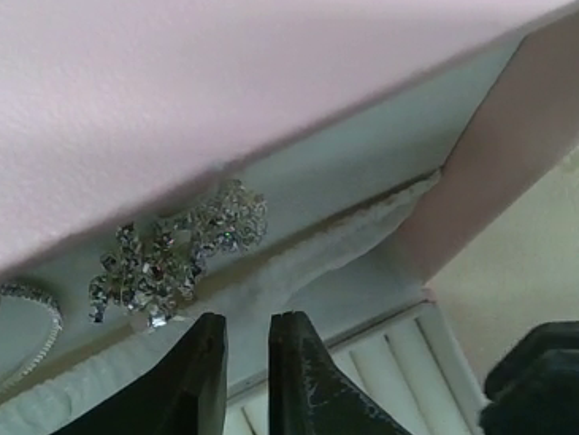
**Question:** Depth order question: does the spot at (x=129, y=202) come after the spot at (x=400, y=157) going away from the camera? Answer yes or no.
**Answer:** No.

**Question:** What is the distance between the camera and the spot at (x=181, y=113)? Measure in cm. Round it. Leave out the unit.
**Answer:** 7

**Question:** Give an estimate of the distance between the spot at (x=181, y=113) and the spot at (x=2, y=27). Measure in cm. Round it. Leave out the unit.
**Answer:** 2

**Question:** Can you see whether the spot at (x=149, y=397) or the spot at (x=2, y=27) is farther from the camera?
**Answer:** spot at (x=149, y=397)

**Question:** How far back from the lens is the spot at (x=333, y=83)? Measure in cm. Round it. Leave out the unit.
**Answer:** 8

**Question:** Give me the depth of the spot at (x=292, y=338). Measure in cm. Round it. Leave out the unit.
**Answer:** 12

